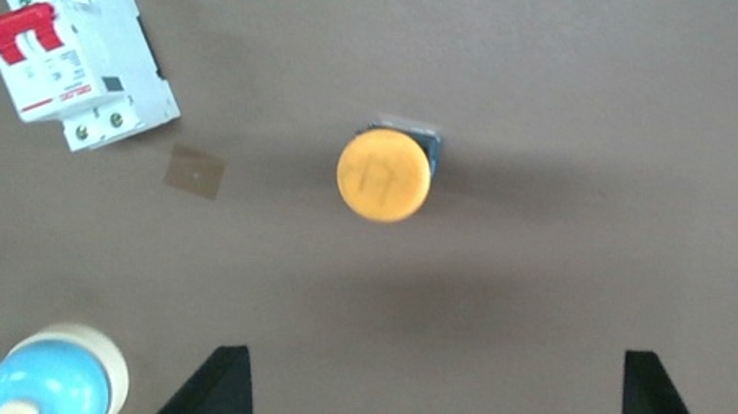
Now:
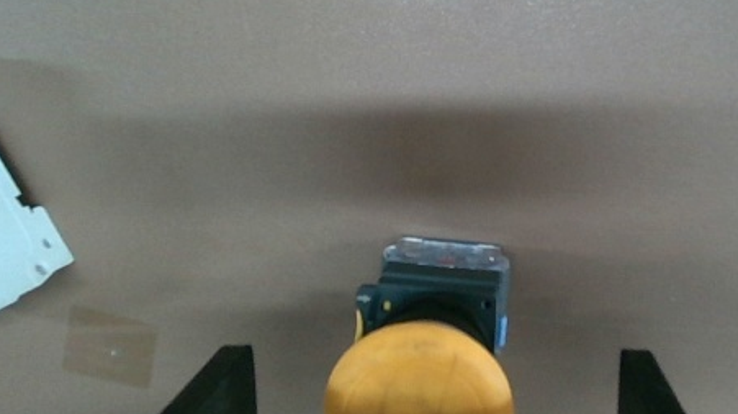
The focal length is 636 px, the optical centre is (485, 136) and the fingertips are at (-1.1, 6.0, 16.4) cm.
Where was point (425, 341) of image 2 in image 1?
[390, 138]
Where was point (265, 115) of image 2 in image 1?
[309, 41]
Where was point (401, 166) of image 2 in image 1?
[386, 79]
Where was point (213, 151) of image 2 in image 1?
[274, 58]
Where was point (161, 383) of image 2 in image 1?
[223, 199]
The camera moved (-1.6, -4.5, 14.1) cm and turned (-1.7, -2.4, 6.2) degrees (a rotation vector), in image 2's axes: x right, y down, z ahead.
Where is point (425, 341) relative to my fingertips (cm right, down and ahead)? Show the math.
Same point in image 1: (390, 138)
Lens distortion: small
With the camera's turn undone = (390, 138) rotated by (1.7, 2.4, -6.2) degrees = (417, 128)
Disparity in y = 128 - 341 = -213 px
Pixels from centre = 128 - 136 = -8 px
Depth = (focal length × move down - pixels from centre × move ahead) / disparity = (636 × (-4.5) - (-8) × 14.1) / (-213) = (-2862 - (-112.8)) / (-213) = -2749.2 / (-213) = 12.9 cm
Right of the camera = (x - centre x) × depth / focal length = (425 - 485) × 12.9 / 636 = -1.2 cm
Down from the camera = (y - centre y) × depth / focal length = (341 - 136) × 12.9 / 636 = 4.2 cm
From the fingertips = (right, down, depth) - fingertips = (-1.2, 4.2, 12.9) - (-1.1, 6.0, 16.4) = (-0.1, -1.8, -3.5) cm
Between the fingers? no
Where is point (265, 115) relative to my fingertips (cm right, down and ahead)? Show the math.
Same point in image 1: (309, 41)
Lens distortion: small
With the camera's turn undone = (309, 41) rotated by (1.7, 2.4, -6.2) degrees = (326, 41)
Disparity in y = 41 - 115 = -74 px
Pixels from centre = 41 - 136 = -95 px
Depth = (focal length × move down - pixels from centre × move ahead) / disparity = (636 × (-4.5) - (-95) × 14.1) / (-74) = (-2862 - (-1339.5)) / (-74) = -1522.5 / (-74) = 20.6 cm
Right of the camera = (x - centre x) × depth / focal length = (265 - 485) × 20.6 / 636 = -7.1 cm
Down from the camera = (y - centre y) × depth / focal length = (115 - 136) × 20.6 / 636 = -0.7 cm
From the fingertips = (right, down, depth) - fingertips = (-7.1, -0.7, 20.6) - (-1.1, 6.0, 16.4) = (-6.0, -6.7, 4.2) cm
Between the fingers? no
